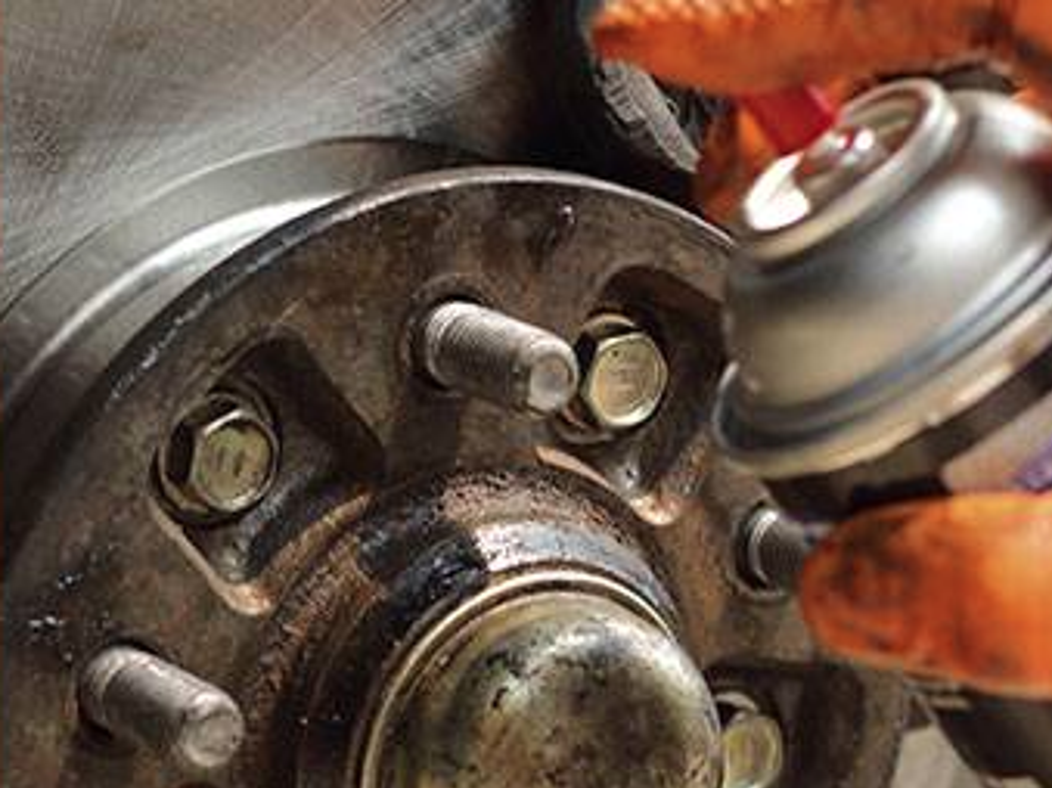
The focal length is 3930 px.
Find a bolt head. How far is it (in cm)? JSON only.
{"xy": [221, 457], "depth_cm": 61.0}
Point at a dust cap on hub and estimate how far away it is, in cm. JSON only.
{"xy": [538, 777], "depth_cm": 60.4}
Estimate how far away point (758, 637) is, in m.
0.676
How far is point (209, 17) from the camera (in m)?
0.626
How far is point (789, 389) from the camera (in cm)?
53.1
